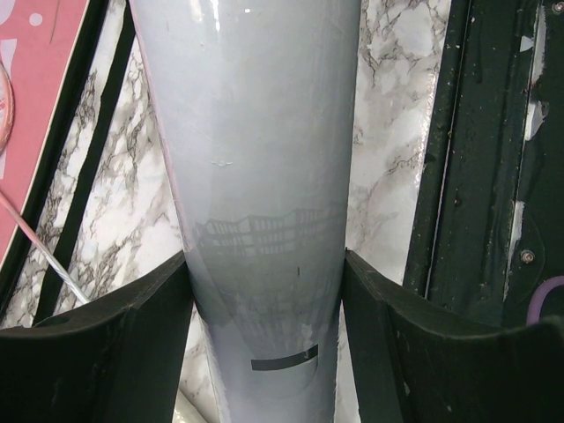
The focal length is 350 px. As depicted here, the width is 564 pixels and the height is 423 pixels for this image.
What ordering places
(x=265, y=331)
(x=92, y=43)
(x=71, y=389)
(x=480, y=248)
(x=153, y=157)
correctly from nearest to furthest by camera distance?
(x=71, y=389) → (x=265, y=331) → (x=480, y=248) → (x=153, y=157) → (x=92, y=43)

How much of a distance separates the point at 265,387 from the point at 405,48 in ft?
1.129

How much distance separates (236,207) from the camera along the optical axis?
0.095 metres

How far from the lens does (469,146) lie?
328 millimetres

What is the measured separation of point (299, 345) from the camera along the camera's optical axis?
0.124 meters

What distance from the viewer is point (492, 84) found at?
332 millimetres

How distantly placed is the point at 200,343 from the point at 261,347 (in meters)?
0.247

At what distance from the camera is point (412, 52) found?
345 mm

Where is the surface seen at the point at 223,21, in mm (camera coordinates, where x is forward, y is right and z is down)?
(75, -13, -43)

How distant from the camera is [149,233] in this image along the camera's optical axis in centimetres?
36.4

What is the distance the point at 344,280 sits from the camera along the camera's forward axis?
135 mm

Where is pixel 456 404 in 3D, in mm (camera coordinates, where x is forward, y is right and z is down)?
(56, 28, 31)

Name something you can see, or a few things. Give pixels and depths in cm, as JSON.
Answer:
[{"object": "tube", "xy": [256, 132], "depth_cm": 8.6}]

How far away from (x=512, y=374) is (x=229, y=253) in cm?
7.5

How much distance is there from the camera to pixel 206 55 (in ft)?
0.258

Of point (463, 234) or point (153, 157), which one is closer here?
point (463, 234)

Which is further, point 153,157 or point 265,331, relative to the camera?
point 153,157

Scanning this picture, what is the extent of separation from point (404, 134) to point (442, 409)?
313mm
